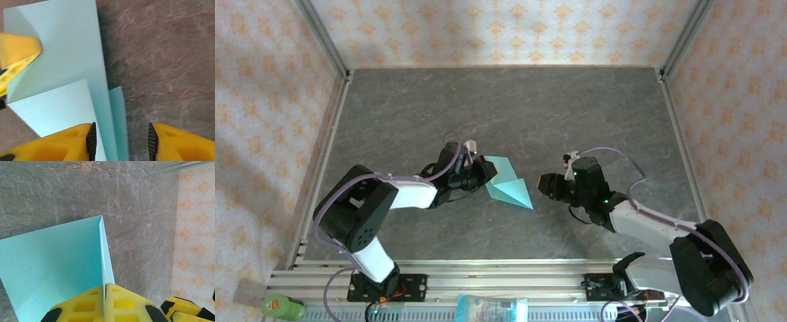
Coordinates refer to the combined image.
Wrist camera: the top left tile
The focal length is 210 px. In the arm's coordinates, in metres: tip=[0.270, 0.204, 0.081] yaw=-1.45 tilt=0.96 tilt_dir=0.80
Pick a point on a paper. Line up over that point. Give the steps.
Paper: at (57, 37)
Spot straight below the gripper: (186, 123)
Gap right in the picture ≈ -0.101 m
Gap up in the picture ≈ 0.075 m
Picture right, in the arm's axes = (cos(yaw), sin(yaw)) = (cos(-1.45), sin(-1.45)) = (0.121, -0.993)
Picture up, in the arm's axes = (-sin(yaw), cos(yaw)) = (0.993, 0.121)
Move = gap right × picture right + gap up × picture up = -0.101 × (0.121, -0.993) + 0.075 × (0.993, 0.121) = (0.062, 0.109) m
Target = tip + move = (0.270, 0.204) + (0.062, 0.109) = (0.332, 0.313) m
Distance to move = √(0.062² + 0.109²) = 0.125 m
Lined up already (within 0.02 m)? 0.125 ≥ 0.02, so no
